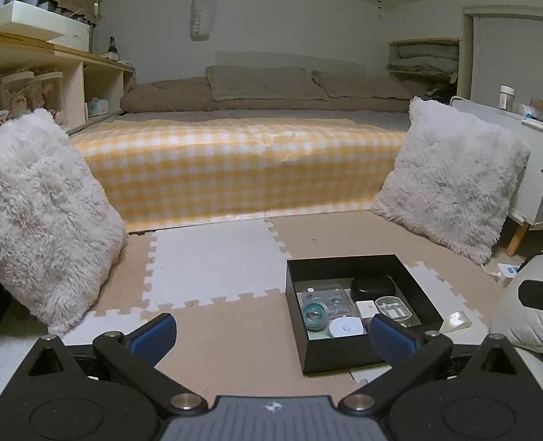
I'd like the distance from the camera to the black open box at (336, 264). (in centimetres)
48.2cm
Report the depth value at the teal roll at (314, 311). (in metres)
0.435m
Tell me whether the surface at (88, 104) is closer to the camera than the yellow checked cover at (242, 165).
No
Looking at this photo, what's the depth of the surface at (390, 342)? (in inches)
4.3in
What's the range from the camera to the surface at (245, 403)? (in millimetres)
57mm
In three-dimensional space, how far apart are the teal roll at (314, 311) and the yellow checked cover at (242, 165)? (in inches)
14.9in
